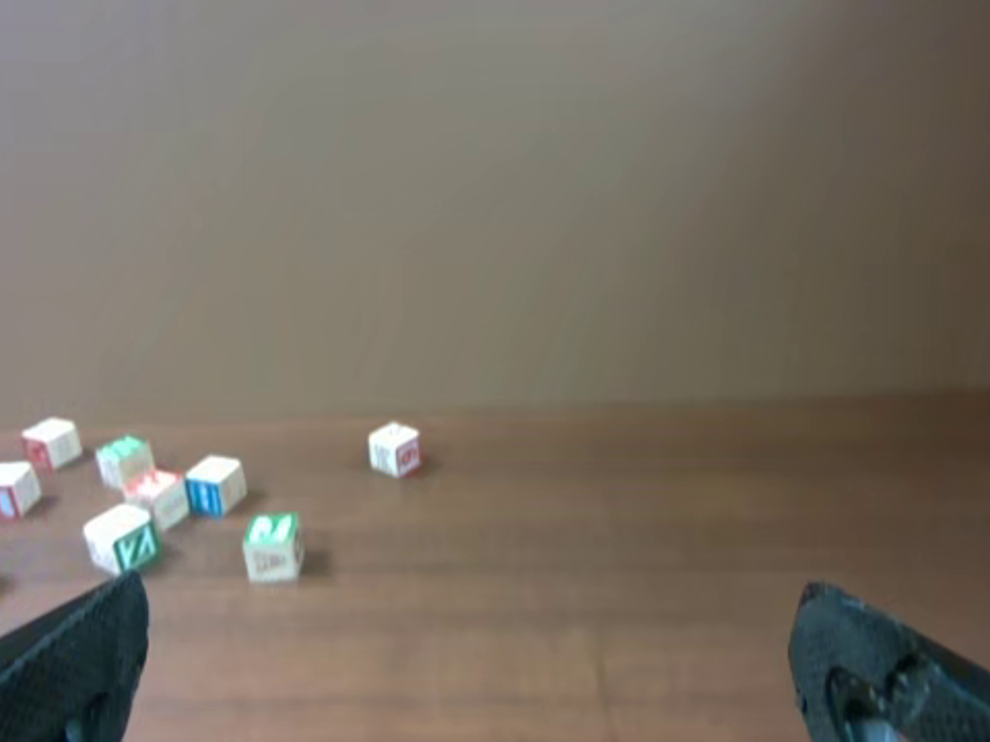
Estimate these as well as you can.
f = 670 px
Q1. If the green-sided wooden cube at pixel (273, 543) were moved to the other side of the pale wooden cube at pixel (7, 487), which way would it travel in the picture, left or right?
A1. left

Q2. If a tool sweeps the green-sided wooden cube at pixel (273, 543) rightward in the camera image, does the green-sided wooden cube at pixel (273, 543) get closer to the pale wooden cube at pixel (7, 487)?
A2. no

